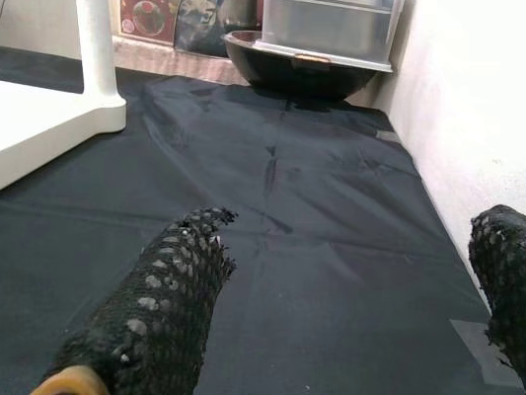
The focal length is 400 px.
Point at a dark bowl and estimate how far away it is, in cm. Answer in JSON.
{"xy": [303, 75], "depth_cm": 80.3}
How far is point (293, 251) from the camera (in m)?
0.346
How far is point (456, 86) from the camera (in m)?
0.475
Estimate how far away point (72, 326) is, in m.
0.238
